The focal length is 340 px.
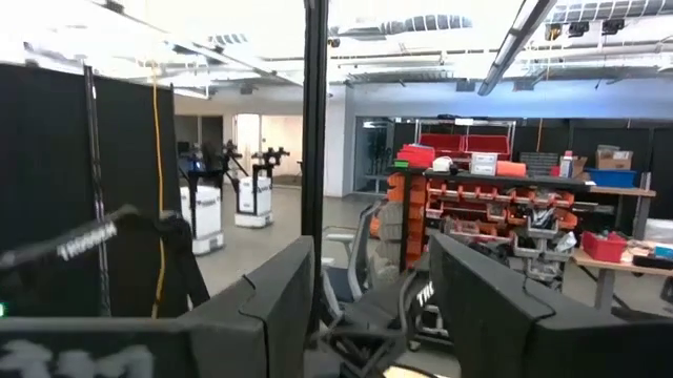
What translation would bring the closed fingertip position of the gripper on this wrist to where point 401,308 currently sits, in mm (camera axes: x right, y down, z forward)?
(60, 113, 271)

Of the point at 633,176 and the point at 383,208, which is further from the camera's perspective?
the point at 633,176

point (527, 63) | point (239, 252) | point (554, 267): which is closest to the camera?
point (554, 267)

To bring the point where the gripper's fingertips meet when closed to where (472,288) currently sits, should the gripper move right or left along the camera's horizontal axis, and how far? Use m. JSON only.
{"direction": "right", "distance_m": 0.020}

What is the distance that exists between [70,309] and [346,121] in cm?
441.2

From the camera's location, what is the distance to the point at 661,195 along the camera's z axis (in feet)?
12.872

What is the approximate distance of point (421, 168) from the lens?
262.7 cm

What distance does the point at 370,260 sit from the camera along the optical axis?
2.478m

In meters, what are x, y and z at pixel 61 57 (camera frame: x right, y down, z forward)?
(-3.616, -1.756, 4.395)

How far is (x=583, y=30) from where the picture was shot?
3748mm

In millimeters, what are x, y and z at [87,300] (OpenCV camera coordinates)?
(-1442, 633, 1937)

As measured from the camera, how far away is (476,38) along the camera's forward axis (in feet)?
12.925

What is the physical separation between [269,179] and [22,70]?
3468 millimetres

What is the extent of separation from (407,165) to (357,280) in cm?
100.4

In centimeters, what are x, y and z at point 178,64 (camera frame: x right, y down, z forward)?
(-232.6, -184.9, 491.6)

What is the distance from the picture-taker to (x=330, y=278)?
2477 mm

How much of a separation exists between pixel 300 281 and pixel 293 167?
512.6 cm

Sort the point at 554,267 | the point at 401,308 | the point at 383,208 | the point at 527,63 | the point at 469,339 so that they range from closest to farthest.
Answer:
the point at 469,339 < the point at 401,308 < the point at 554,267 < the point at 383,208 < the point at 527,63

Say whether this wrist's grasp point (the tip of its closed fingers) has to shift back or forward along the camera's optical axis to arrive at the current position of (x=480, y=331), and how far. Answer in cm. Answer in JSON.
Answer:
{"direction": "back", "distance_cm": 3.5}

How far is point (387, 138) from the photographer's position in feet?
17.523

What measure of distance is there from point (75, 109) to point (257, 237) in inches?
120.87

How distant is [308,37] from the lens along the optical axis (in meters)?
0.640

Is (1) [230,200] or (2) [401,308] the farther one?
(1) [230,200]

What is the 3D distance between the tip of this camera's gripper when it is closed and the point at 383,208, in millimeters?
2763

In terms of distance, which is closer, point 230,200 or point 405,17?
point 405,17

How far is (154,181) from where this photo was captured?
7.473ft

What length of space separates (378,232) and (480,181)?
1074 mm
